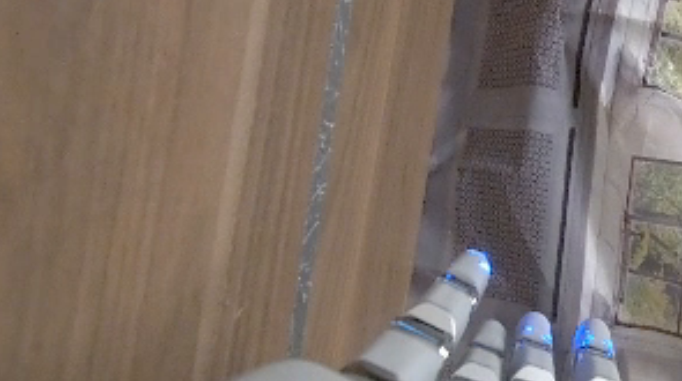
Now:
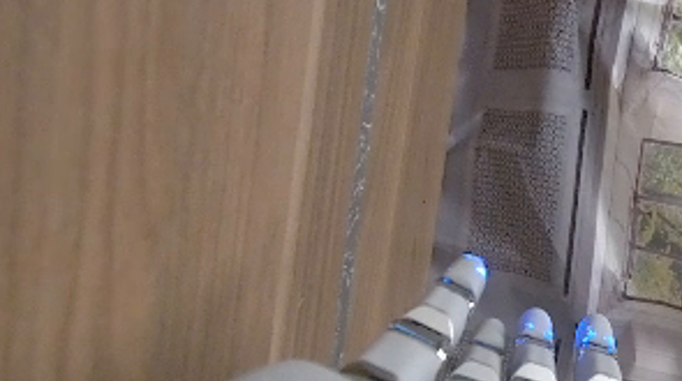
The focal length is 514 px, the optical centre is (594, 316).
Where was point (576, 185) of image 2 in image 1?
[564, 205]
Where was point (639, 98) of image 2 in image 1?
[629, 115]
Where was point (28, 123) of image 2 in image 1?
out of view
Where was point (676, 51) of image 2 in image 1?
[665, 68]
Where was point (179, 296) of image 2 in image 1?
[49, 284]
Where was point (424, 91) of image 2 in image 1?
[401, 103]
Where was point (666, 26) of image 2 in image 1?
[655, 43]
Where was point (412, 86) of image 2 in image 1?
[386, 94]
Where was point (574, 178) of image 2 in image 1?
[562, 198]
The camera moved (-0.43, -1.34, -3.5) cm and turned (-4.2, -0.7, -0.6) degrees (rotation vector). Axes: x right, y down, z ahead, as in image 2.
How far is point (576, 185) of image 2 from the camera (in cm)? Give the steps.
Same point in image 1: (564, 205)
Lens distortion: small, but non-square pixels can throw off triangulation
Estimated depth ≈ 55.9 cm
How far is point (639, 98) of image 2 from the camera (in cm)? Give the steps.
Same point in image 1: (629, 115)
Lens distortion: small, but non-square pixels can throw off triangulation
Estimated depth ≈ 53.3 cm
